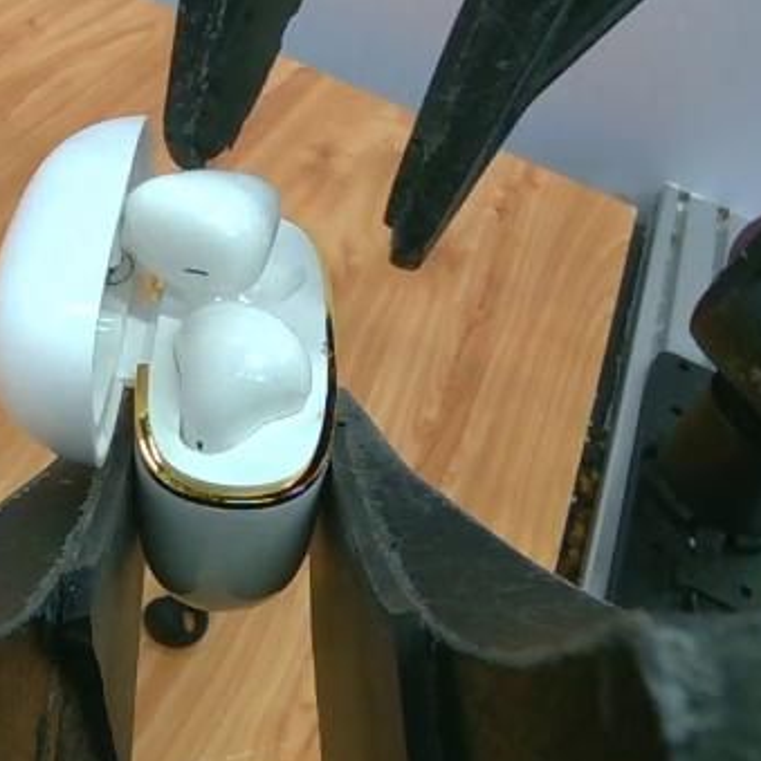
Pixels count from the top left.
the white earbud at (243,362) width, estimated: 0.014 m.
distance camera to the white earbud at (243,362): 0.104 m.
